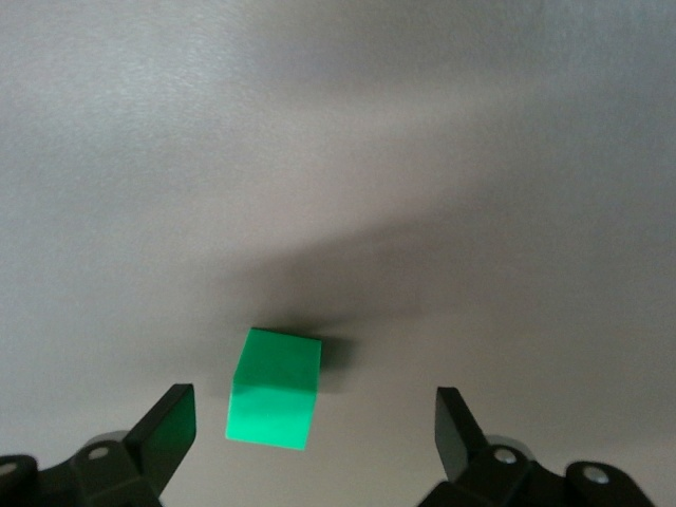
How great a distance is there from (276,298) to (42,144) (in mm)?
106

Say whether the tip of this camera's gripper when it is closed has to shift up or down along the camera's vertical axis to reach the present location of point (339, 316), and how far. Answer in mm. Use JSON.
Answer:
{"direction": "up", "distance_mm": 36}

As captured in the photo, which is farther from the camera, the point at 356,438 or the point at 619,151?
the point at 356,438

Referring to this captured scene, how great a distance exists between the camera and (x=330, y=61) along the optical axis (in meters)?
0.14

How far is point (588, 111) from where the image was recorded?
0.461 ft

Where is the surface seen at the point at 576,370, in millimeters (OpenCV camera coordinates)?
(110, 53, 191)

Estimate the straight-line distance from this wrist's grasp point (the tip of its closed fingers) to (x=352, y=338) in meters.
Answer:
0.04

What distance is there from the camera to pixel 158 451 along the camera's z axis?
0.402ft

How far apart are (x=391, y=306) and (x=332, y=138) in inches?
2.97

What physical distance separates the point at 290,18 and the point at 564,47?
90mm

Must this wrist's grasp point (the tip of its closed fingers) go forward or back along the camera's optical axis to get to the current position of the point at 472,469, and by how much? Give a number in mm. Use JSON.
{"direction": "back", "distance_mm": 65}

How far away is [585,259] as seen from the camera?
0.543 ft

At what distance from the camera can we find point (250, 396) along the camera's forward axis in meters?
0.16

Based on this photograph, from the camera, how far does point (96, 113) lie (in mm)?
147

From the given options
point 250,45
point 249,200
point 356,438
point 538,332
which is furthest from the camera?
point 356,438

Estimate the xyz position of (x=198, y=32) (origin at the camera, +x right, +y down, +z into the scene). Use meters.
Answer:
(-0.047, -0.075, 0.134)

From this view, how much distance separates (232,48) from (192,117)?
0.03 meters

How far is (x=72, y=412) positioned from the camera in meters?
0.21

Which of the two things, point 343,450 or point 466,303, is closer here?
point 466,303

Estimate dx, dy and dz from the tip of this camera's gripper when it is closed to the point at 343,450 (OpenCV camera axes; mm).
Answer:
(12, 41, 55)

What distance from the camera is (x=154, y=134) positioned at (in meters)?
0.15

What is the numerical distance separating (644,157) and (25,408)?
30.7 centimetres

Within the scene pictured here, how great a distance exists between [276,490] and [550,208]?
210 mm

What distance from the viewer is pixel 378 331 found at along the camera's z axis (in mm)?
184

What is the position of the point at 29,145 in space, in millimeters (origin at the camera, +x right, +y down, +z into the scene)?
(-117, -42, 153)

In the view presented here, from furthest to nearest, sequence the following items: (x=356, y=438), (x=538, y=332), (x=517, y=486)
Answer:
(x=356, y=438) > (x=538, y=332) > (x=517, y=486)

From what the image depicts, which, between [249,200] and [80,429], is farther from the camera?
[80,429]
